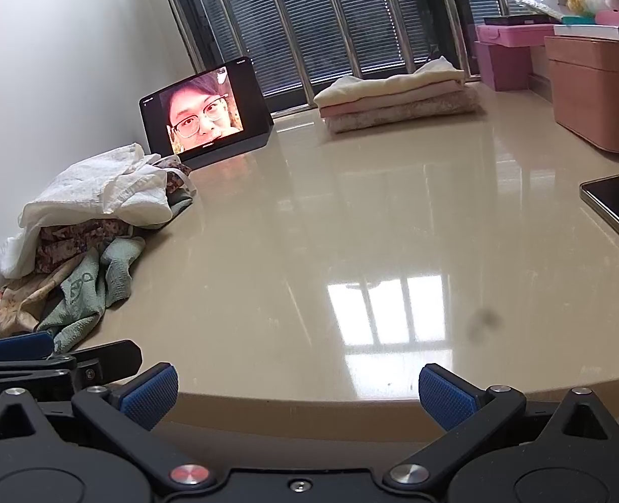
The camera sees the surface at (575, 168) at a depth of 12.3 inches.
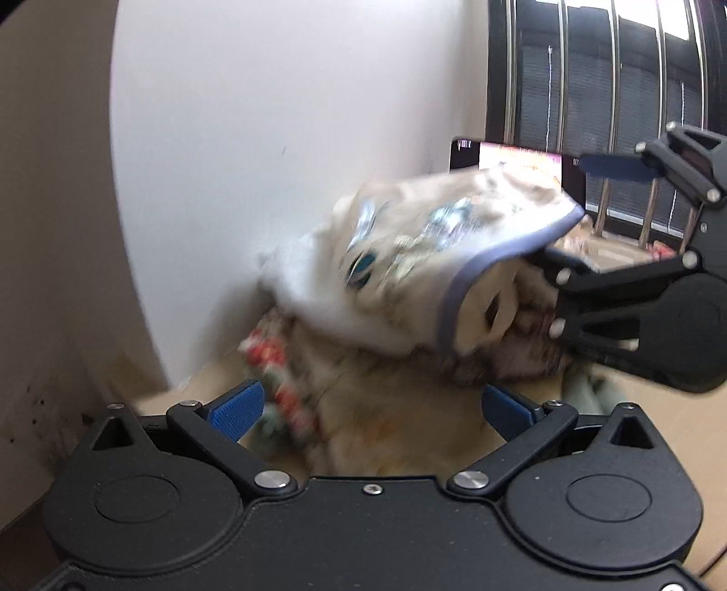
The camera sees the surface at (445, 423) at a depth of 7.5 inches.
